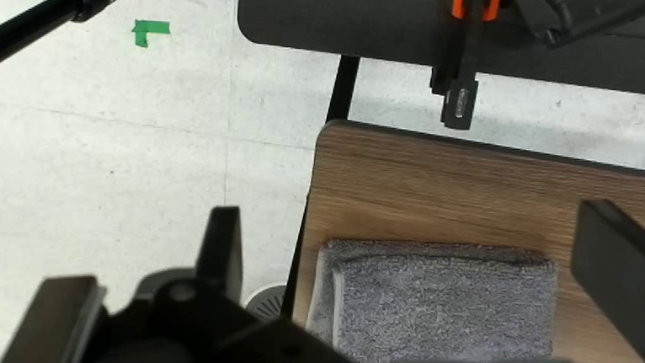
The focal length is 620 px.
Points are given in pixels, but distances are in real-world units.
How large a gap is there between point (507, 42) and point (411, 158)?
107 millimetres

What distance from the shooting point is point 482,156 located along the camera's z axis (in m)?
0.455

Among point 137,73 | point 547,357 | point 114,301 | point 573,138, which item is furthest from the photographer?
point 114,301

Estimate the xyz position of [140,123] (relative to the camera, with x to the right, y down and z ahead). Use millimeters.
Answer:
(-386, -124, 1296)

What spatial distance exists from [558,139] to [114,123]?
2.947 feet

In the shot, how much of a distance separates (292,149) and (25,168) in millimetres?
631

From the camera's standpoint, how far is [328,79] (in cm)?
117.7

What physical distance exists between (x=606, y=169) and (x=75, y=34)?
1.097 metres

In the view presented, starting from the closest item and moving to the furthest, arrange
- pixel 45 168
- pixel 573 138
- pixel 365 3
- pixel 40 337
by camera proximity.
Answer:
pixel 40 337 → pixel 365 3 → pixel 573 138 → pixel 45 168

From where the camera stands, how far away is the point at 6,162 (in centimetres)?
139.5

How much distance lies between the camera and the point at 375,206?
0.485m

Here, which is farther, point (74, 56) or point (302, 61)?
point (74, 56)

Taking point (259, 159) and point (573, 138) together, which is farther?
point (259, 159)

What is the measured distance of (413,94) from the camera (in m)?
1.184

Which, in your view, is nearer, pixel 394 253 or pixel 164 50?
pixel 394 253

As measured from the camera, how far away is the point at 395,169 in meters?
0.469

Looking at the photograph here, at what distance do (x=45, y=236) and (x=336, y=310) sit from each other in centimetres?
118.4

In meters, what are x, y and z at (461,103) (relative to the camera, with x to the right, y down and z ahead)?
(0.088, -0.050, 0.391)

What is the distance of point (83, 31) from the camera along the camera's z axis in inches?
48.48

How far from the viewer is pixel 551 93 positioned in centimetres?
113.8

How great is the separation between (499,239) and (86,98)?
105.6cm

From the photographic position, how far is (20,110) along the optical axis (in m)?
1.332

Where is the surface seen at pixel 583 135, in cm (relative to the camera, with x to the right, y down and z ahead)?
(48.5, -8.7, 116.0)
